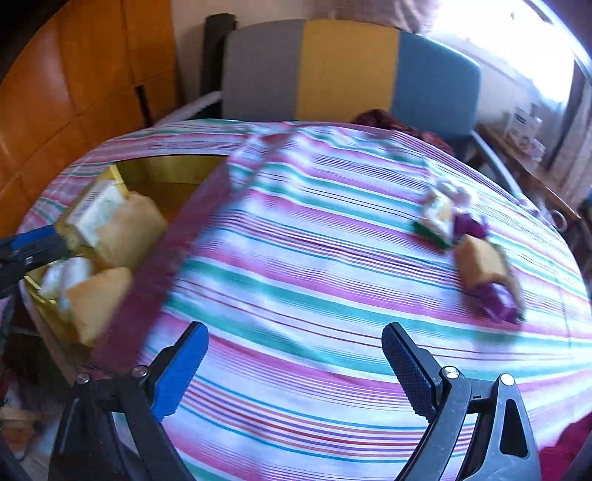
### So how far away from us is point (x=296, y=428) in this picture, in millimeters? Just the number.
135

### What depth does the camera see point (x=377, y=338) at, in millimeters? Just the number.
180

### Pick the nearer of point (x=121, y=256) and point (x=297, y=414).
point (x=297, y=414)

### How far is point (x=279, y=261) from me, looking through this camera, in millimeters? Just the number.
225

